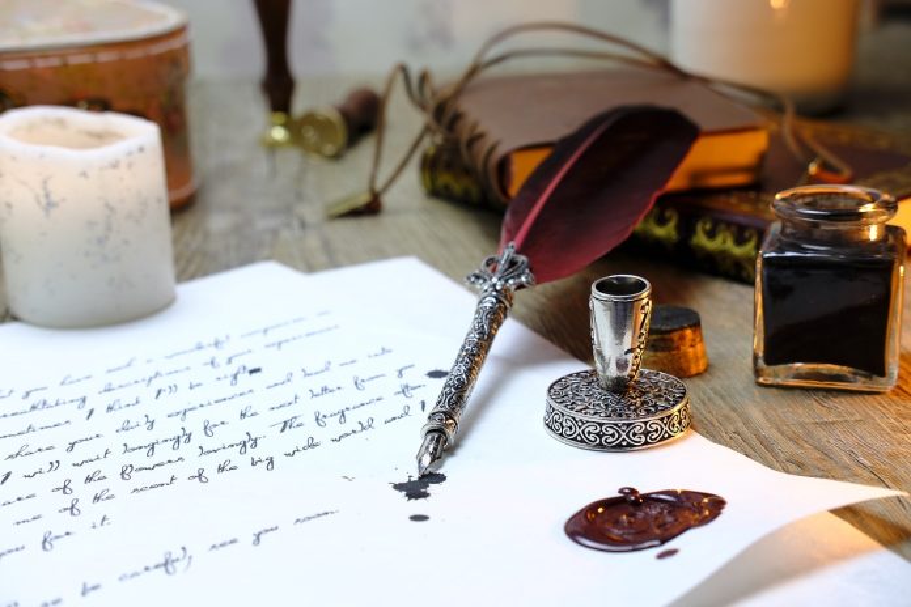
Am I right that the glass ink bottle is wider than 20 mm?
Yep.

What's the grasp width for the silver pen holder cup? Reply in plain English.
Somewhere near 17 mm.

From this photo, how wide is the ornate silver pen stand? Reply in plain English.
42 mm

